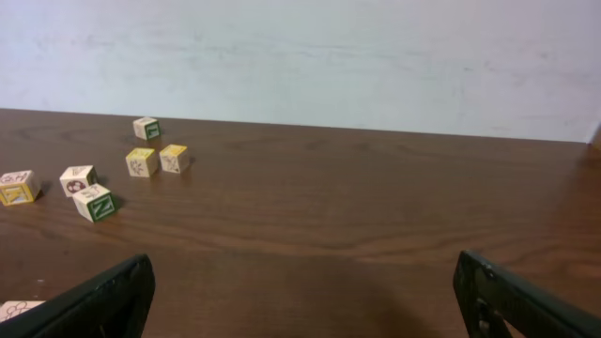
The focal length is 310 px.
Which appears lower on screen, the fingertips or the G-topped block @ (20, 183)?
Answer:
The fingertips
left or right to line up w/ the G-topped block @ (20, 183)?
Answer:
Left
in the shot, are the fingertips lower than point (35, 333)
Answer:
No
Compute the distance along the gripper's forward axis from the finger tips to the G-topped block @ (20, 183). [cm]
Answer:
Around 24.9 cm
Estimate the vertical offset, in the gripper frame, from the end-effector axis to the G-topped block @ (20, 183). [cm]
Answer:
9.7 cm down
